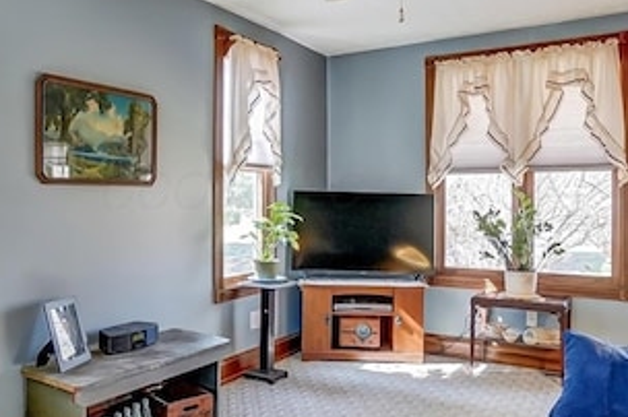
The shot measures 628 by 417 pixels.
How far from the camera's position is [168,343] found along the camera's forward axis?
3.46 m

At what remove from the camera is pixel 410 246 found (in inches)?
202

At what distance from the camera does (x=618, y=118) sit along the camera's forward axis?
15.5 feet

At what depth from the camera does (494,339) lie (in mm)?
5084

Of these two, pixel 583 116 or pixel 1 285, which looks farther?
pixel 583 116

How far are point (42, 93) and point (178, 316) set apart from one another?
5.58ft

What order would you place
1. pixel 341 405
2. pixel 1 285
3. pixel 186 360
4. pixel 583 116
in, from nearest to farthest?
1. pixel 1 285
2. pixel 186 360
3. pixel 341 405
4. pixel 583 116

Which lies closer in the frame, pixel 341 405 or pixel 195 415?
pixel 195 415

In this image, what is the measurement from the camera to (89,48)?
324 cm

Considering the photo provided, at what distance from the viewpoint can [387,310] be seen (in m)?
4.99

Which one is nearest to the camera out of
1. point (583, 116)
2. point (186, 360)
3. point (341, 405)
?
point (186, 360)

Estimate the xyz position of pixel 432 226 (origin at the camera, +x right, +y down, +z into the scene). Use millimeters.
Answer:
(930, 136, 5191)

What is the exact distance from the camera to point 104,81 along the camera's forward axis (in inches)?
132

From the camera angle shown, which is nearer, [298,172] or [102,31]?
[102,31]

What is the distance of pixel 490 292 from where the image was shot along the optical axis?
4.94 m

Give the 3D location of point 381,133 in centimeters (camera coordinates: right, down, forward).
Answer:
(57, -68, 559)

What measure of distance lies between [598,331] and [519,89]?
6.19 feet

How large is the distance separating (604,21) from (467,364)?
276 cm

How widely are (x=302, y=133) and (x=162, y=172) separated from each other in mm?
1900

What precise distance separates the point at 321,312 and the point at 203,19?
2425mm

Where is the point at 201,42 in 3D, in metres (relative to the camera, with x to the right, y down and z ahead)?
(-0.78, -1.14, 4.14)

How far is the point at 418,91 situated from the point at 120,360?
3.50 metres

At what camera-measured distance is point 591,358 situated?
98.0 inches
